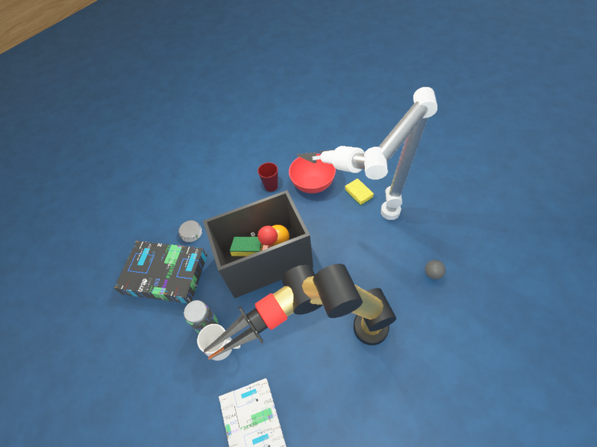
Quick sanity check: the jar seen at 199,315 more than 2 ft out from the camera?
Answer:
Yes.
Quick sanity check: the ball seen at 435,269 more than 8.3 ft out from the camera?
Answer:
No.
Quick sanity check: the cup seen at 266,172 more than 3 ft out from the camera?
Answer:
Yes.
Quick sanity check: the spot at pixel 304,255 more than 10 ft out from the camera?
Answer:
No.
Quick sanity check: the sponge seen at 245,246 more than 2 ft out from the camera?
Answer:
Yes.
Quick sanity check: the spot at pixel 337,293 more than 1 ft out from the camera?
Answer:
Yes.
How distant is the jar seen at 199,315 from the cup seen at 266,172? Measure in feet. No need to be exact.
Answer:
Approx. 2 ft.
